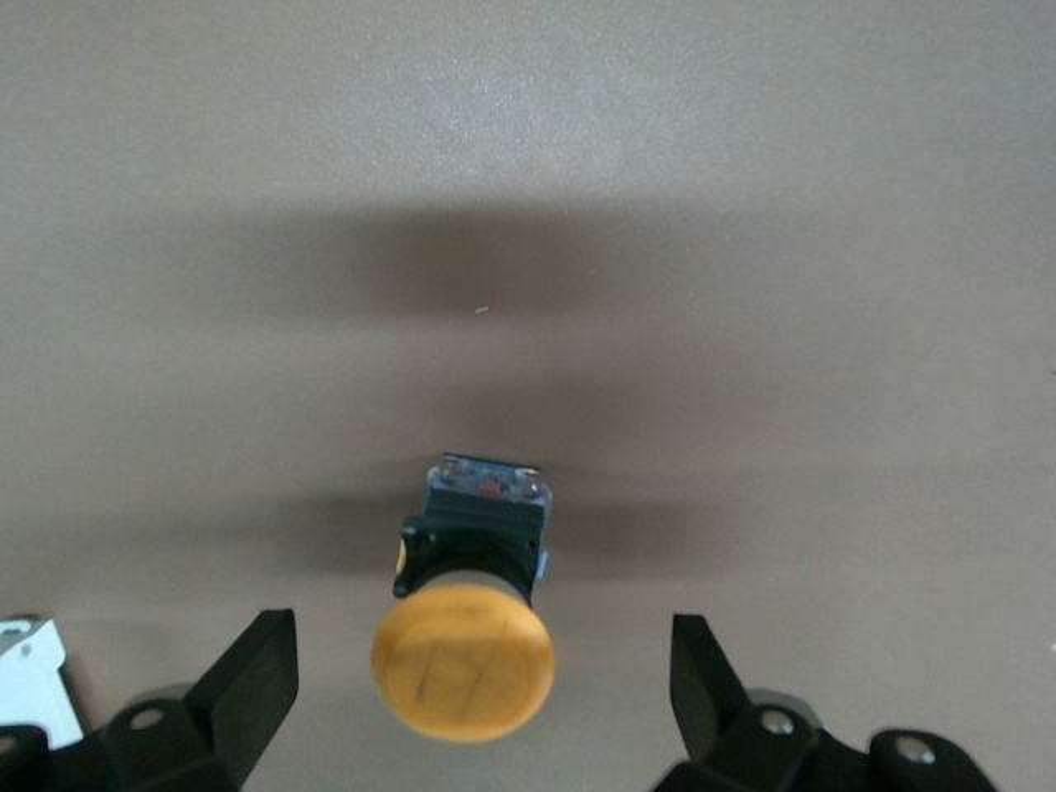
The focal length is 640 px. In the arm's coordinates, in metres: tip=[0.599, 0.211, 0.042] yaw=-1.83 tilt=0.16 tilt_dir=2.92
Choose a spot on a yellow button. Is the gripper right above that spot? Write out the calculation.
Yellow button: at (464, 652)
Where the gripper would land: (490, 631)
Offset right in the image ≈ -0.002 m
Offset up in the image ≈ 0.017 m, after correcting for the viewing angle (in raw pixels, the point is below the landing spot)
Image right, in the arm's axes = (cos(yaw), sin(yaw)) = (cos(-1.83), sin(-1.83)) = (-0.256, -0.967)
Image up, in the arm's axes = (-sin(yaw), cos(yaw)) = (0.967, -0.256)
Move = offset right × image right + offset up × image up = -0.002 × (-0.256, -0.967) + 0.017 × (0.967, -0.256) = (0.017, -0.002) m
Goal = tip + move = (0.599, 0.211) + (0.017, -0.002) = (0.616, 0.209) m
Distance to move = √(0.017² + (-0.002)²) = 0.017 m
Lined up (within 0.02 m)? 0.017 < 0.02, so yes
